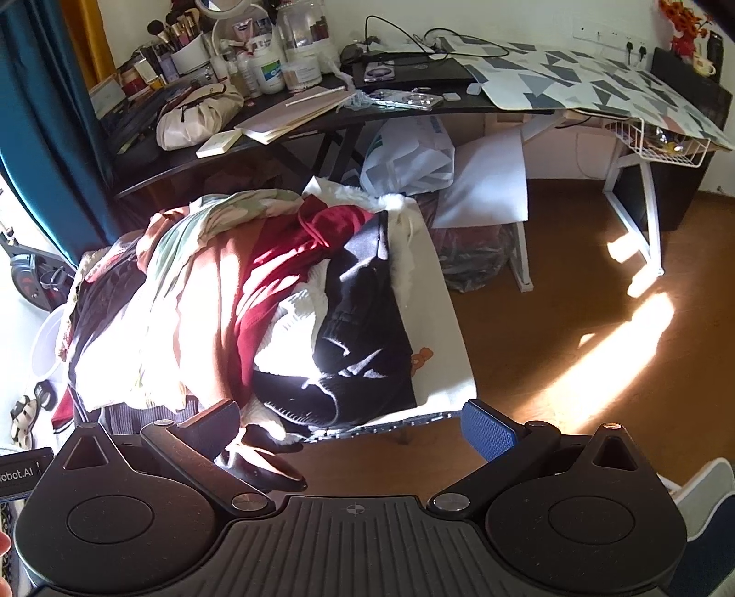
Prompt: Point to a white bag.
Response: <409, 160>

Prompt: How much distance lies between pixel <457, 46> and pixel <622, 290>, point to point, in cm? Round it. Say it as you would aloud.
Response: One hundred nine centimetres.

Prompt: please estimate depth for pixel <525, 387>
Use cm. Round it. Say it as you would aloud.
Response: Ninety-seven centimetres.

